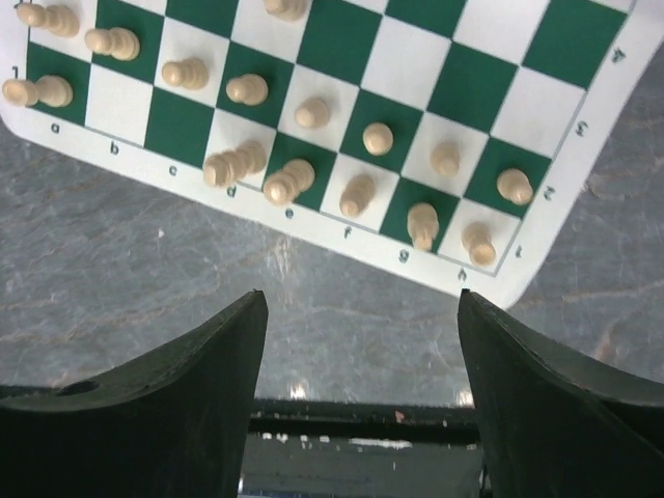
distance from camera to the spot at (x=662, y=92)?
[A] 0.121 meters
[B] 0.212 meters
B
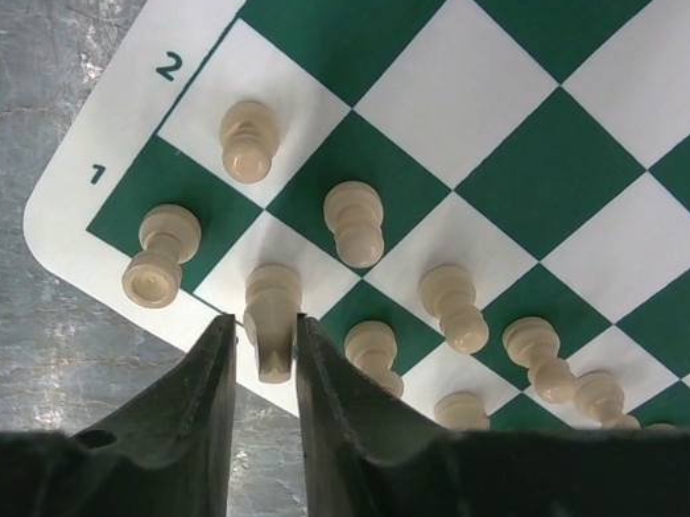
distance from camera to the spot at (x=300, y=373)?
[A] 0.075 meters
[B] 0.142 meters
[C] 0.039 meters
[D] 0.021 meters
B
